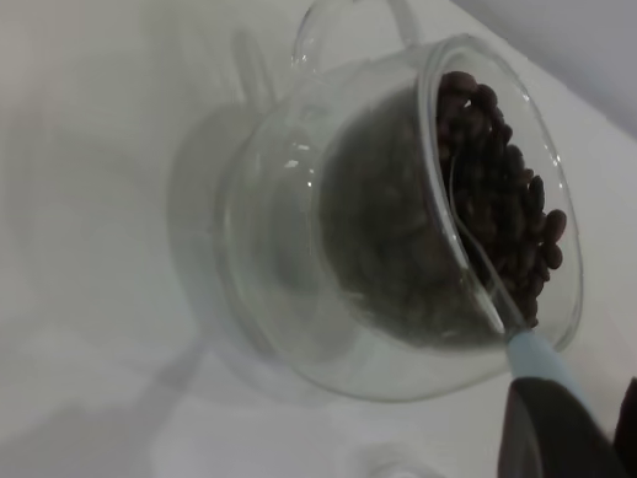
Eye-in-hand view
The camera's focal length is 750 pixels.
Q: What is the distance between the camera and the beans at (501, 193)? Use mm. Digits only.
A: 212
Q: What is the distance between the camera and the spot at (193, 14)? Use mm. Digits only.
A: 243
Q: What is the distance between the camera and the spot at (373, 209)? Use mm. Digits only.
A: 190
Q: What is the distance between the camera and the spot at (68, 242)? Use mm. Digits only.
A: 181
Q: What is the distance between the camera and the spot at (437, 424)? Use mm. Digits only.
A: 288
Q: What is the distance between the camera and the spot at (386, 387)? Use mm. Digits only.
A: 268
